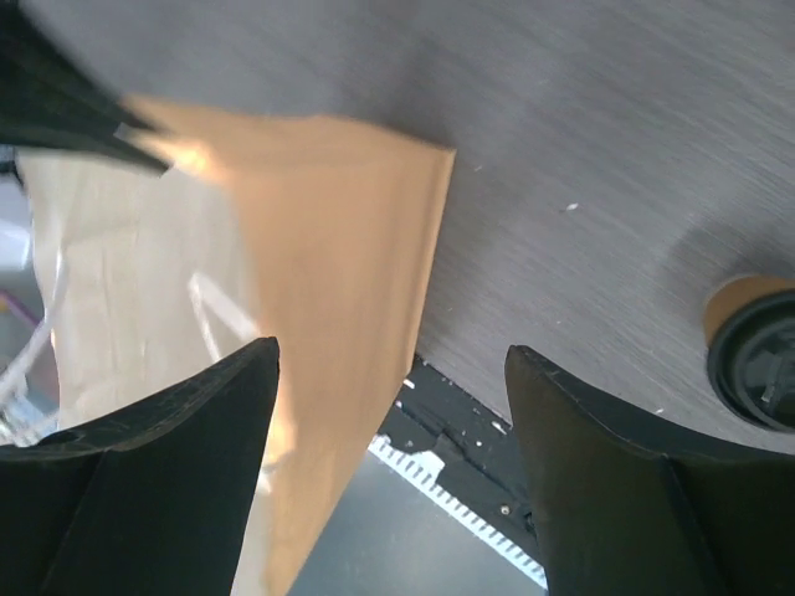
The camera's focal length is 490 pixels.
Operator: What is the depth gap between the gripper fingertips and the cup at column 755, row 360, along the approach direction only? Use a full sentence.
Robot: The remaining forward travel before the fingers are even with the cup at column 755, row 360 is 6.5 centimetres.
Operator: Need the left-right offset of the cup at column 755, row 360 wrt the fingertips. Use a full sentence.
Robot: The off-center distance of the cup at column 755, row 360 from the gripper centerline is 20.3 centimetres to the right.
